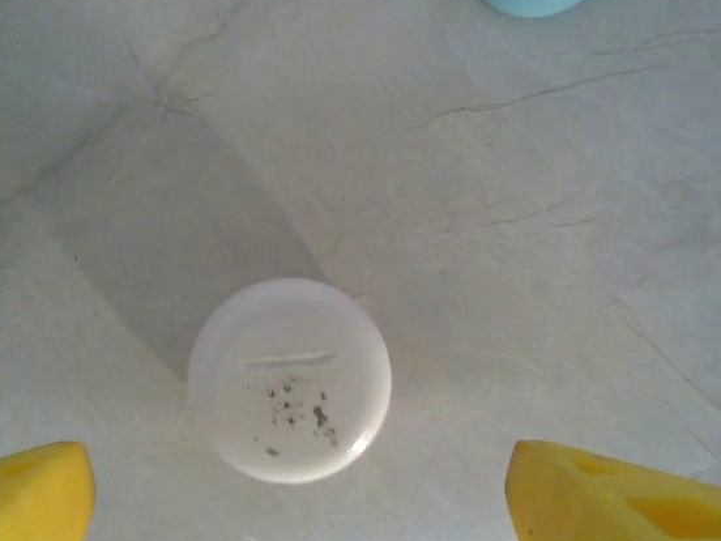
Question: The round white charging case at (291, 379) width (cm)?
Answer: 4.8 centimetres

